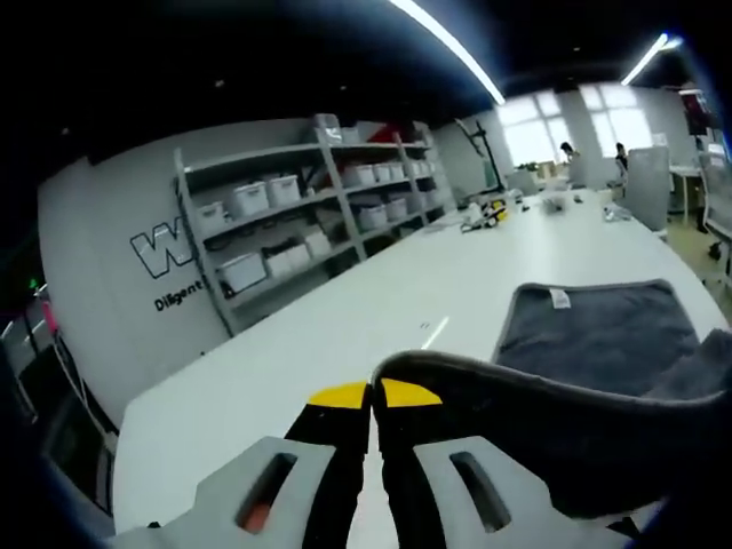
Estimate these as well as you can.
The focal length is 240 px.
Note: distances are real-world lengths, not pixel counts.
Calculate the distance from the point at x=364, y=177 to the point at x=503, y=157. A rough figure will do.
13 feet.
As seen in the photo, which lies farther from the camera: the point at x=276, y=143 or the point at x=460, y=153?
The point at x=460, y=153.
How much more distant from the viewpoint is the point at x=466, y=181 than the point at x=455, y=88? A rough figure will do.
6 feet.
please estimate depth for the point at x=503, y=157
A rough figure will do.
15 feet.
